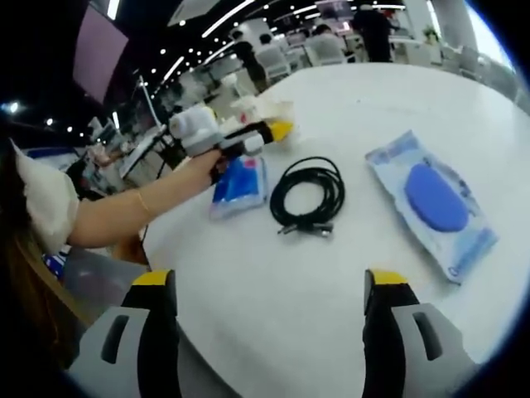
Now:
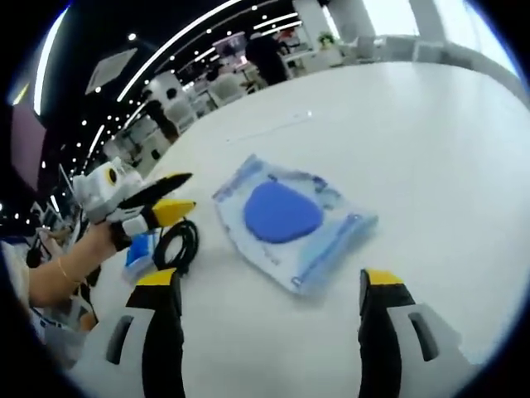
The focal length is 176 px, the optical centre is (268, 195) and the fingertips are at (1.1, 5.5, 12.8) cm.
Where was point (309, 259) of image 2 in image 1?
[460, 255]
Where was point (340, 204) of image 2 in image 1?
[479, 214]
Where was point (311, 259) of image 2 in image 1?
[461, 255]
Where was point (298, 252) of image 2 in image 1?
[453, 245]
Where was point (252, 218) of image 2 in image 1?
[416, 196]
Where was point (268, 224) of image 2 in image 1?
[432, 209]
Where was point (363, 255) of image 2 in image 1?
[483, 264]
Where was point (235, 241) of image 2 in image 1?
[401, 214]
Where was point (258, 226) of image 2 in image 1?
[423, 207]
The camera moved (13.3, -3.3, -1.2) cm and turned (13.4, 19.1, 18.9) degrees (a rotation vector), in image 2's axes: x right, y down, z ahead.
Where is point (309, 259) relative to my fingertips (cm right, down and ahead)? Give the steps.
Same point in image 1: (460, 255)
Lens distortion: too large to triangulate
Estimated depth ≈ 15.0 cm
Right of the camera ≈ 3.7 cm
Down from the camera ≈ 5.9 cm
Offset = (right, down, depth) - fingertips = (3.7, 5.9, 15.0) - (1.1, 5.5, 12.8) = (2.6, 0.4, 2.2) cm
Is that point where the fingertips would close? no
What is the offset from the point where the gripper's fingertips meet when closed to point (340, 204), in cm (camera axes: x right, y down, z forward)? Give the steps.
Same point in image 1: (479, 214)
Lens distortion: too large to triangulate
Estimated depth ≈ 17.8 cm
Right of the camera ≈ 7.7 cm
Down from the camera ≈ 0.9 cm
Offset = (right, down, depth) - fingertips = (7.7, 0.9, 17.8) - (1.1, 5.5, 12.8) = (6.6, -4.6, 5.0) cm
Is that point where the fingertips would close? no
